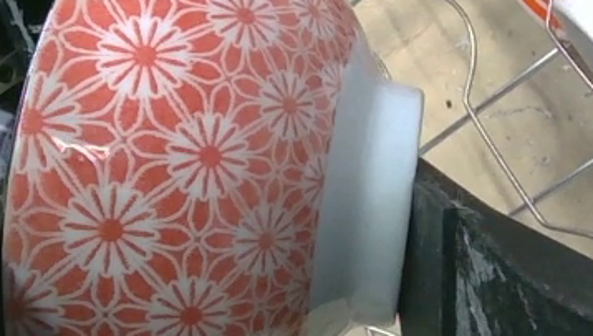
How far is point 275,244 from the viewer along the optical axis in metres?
0.107

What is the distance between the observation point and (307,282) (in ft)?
0.369

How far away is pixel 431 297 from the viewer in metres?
0.115

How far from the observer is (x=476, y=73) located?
32.6cm

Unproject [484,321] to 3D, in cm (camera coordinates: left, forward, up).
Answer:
(-2.3, 9.2, -1.8)

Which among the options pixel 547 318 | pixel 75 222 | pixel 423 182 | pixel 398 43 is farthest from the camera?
pixel 398 43

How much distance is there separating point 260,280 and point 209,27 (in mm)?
38

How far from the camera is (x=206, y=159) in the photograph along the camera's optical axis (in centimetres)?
10.1

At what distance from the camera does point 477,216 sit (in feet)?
0.357

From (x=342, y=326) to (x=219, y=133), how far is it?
4.4cm

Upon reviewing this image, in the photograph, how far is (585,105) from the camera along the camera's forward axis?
290 mm

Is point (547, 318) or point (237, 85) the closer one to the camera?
point (547, 318)

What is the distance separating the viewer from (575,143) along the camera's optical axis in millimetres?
289

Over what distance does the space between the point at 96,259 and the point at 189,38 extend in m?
0.034

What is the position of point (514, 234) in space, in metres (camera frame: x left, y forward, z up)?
(-0.030, 0.103, -0.009)

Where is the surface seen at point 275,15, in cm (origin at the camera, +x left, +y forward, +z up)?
(0.3, 11.0, 2.4)

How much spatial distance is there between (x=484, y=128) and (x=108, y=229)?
0.243m

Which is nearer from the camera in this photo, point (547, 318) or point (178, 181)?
point (547, 318)

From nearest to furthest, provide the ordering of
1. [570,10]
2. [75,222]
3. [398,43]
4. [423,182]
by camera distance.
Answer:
[75,222] < [423,182] < [570,10] < [398,43]

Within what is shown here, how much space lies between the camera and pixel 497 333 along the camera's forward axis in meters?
0.088

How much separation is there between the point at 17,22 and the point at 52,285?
12.2cm

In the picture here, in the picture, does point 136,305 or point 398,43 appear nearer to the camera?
point 136,305

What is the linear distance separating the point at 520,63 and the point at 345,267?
0.222m
